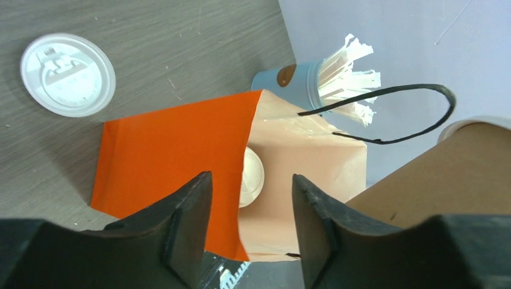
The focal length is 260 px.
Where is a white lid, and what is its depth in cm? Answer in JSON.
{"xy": [66, 68], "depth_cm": 29.9}
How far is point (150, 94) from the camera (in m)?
0.39
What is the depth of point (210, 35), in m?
0.47
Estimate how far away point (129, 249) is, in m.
0.05
